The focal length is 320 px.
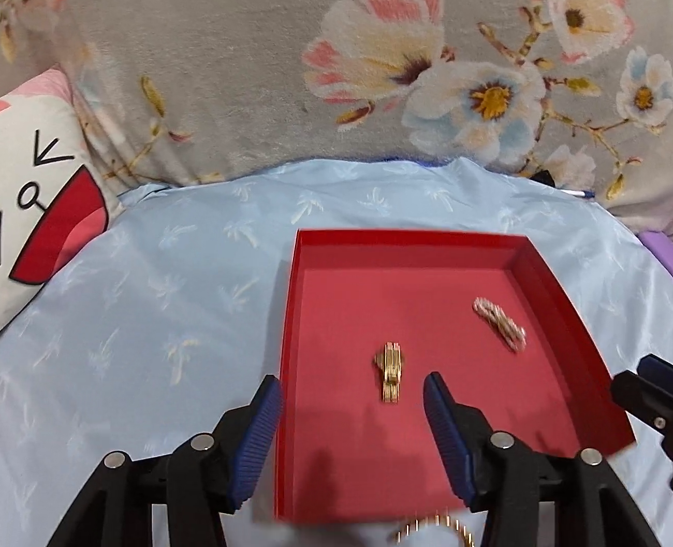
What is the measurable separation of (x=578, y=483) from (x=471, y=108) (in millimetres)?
463

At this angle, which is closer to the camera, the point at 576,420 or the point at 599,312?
the point at 576,420

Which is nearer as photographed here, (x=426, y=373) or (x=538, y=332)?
(x=426, y=373)

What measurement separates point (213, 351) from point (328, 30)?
0.38 meters

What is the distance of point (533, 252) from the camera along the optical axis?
281 millimetres

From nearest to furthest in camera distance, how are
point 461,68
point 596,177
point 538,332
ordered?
1. point 538,332
2. point 461,68
3. point 596,177

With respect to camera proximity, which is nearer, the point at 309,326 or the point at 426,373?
the point at 426,373

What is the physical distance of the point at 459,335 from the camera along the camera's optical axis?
0.26m

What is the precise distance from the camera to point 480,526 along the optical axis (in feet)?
0.46

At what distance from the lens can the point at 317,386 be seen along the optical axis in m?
0.23

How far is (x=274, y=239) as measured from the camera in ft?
1.14

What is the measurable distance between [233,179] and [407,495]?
0.47 m

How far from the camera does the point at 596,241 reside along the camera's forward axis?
0.35 m

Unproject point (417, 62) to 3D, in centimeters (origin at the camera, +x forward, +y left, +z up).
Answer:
(33.8, -10.0, 27.6)

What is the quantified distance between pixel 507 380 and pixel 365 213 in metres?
0.24

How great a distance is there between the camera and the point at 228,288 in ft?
0.97

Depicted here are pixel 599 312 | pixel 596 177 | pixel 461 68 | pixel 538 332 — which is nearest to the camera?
pixel 538 332

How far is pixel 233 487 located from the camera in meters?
0.06

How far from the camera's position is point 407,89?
1.222 ft

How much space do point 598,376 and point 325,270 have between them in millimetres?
271

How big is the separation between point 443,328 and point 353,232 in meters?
0.12

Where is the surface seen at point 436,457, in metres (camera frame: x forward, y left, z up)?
(0.182, -0.067, -0.123)

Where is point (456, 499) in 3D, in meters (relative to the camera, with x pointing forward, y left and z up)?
(0.157, -0.077, -0.145)
